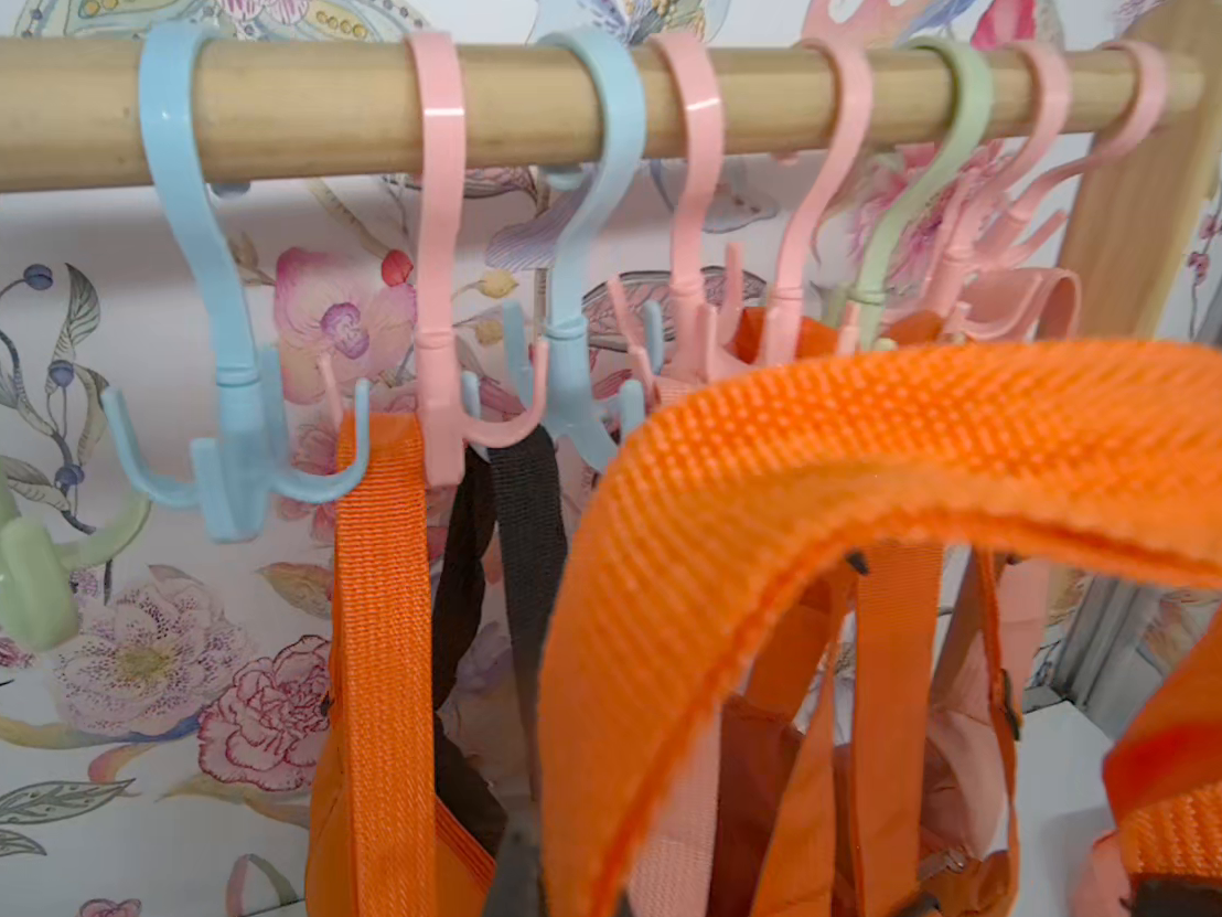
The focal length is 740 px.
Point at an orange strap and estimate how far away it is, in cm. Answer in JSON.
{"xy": [385, 588], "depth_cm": 20.5}
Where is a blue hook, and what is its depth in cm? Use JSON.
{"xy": [237, 464], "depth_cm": 18.8}
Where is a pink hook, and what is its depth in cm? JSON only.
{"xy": [451, 427], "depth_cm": 20.6}
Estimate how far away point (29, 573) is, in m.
0.174
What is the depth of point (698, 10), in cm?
40.6
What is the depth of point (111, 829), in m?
0.514
